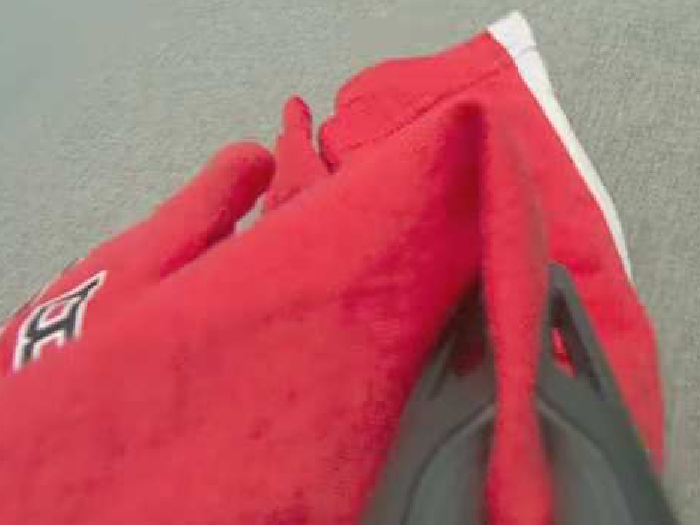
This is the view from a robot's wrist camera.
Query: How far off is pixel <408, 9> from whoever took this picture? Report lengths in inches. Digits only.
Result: 13.1
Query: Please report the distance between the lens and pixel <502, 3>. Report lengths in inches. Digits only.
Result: 12.3
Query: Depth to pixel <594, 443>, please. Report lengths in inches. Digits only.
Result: 2.8
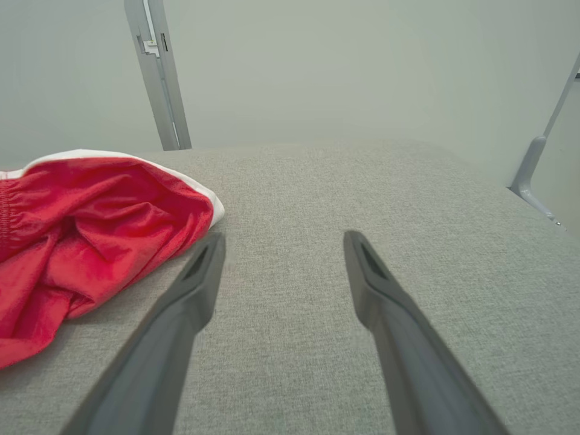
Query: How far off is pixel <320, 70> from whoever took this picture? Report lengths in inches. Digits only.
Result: 27.2
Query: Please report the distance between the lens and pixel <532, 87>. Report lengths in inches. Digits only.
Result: 30.0
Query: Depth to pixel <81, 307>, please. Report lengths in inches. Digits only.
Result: 7.3
